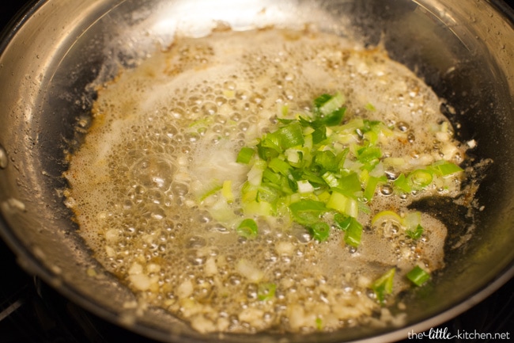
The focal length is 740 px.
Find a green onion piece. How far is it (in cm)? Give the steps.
Pixel: (307, 211)
Edge pixels: (291, 212), (326, 210)
Span in the image = √((326 - 291)² + (212 - 210)²) = 35 px
Actual span ≈ 1.5 cm
Depth = focal length · actual span / span in the image = 740 · 1.5 / 35 = 31.7 cm
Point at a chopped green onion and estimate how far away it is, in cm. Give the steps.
Pixel: (445, 168)
Edge pixels: (430, 165), (462, 169)
Span in the image = √((462 - 430)² + (169 - 165)²) = 32 px
Actual span ≈ 1.6 cm
Depth = focal length · actual span / span in the image = 740 · 1.6 / 32 = 37.0 cm
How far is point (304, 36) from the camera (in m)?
0.417
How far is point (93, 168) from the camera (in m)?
0.352
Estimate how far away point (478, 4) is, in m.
0.377
